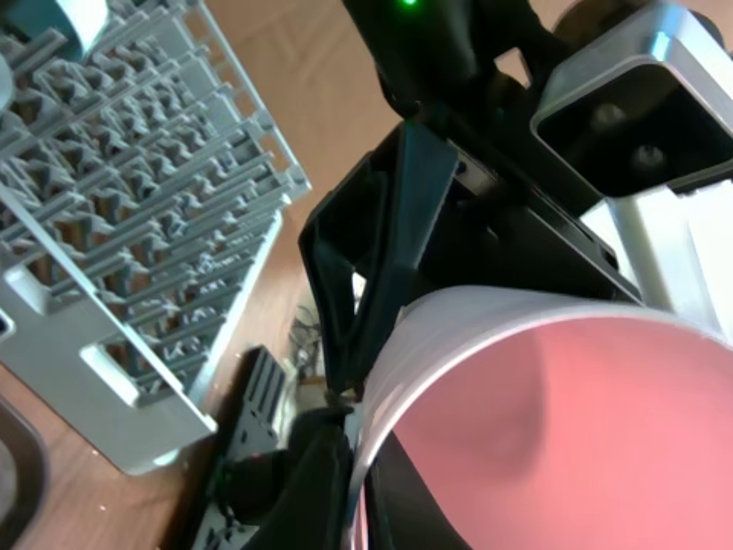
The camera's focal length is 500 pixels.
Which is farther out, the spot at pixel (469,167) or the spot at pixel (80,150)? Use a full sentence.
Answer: Comparing the spot at pixel (469,167) with the spot at pixel (80,150), the object at greater depth is the spot at pixel (80,150).
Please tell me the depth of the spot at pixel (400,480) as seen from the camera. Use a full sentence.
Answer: The spot at pixel (400,480) lies at roughly 7.2 centimetres from the camera.
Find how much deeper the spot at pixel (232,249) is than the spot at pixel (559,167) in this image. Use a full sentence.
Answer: The difference in camera distance, the spot at pixel (232,249) minus the spot at pixel (559,167), is 45.9 centimetres.
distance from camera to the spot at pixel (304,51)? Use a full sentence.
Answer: The picture puts the spot at pixel (304,51) at a depth of 77.6 centimetres.
